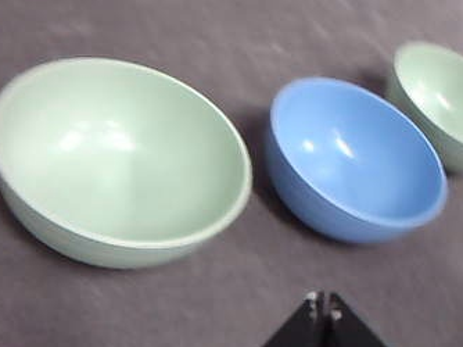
[INFO] the blue bowl at pixel (359, 158) width (inches): 5.3
[INFO] farther object (the pale green bowl at pixel (118, 158) | the blue bowl at pixel (359, 158)): blue bowl
